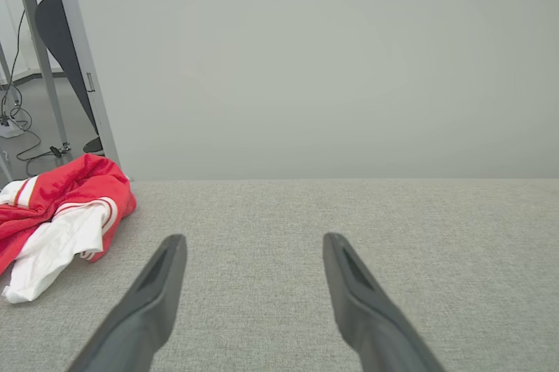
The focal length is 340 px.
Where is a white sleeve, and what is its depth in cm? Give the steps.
Position in the image: (71, 235)
Endpoints: (10, 280), (109, 207)
Span in the image = √((109 - 10)² + (280 - 207)²) = 123 px
Physical span ≈ 10.4 cm
Distance = focal length × physical span / span in the image = 340 × 10.4 / 123 = 28.7 cm
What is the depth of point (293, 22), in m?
0.516
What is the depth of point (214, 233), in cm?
33.1
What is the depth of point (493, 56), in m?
0.512
